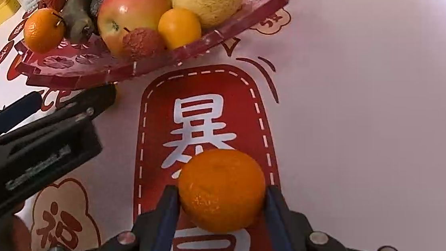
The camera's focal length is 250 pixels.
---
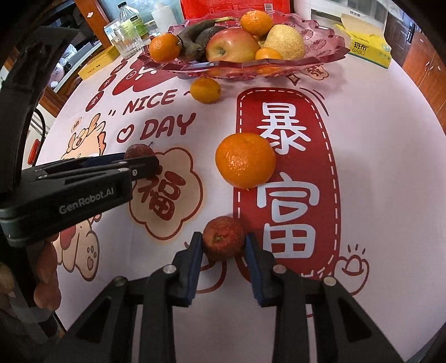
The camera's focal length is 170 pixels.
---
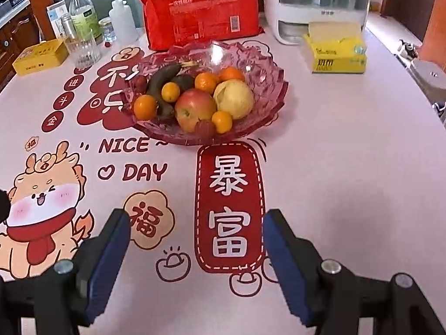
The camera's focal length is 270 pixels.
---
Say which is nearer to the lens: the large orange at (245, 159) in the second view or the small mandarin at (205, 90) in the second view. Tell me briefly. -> the large orange
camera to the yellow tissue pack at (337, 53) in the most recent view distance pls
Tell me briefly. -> 479mm, roughly.
